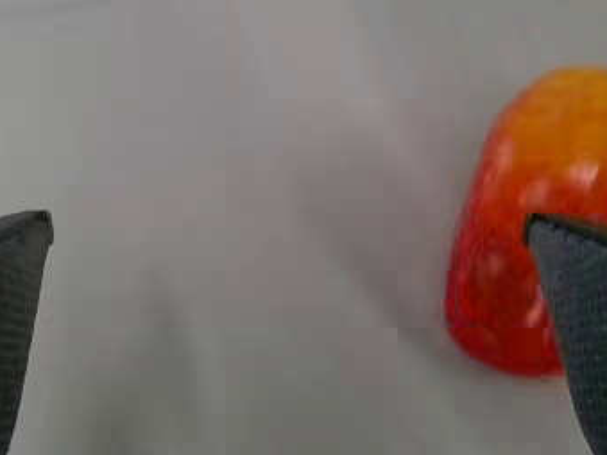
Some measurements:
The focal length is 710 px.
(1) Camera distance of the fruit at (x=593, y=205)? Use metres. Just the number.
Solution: 0.149
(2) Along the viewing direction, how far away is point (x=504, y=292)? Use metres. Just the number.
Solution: 0.152
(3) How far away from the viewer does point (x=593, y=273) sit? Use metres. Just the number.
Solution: 0.092
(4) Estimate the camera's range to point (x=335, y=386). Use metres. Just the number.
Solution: 0.150
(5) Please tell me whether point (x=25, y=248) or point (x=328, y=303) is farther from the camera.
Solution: point (x=328, y=303)
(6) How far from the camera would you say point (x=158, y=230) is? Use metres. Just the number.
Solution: 0.173
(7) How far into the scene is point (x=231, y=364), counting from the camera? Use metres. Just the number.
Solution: 0.151
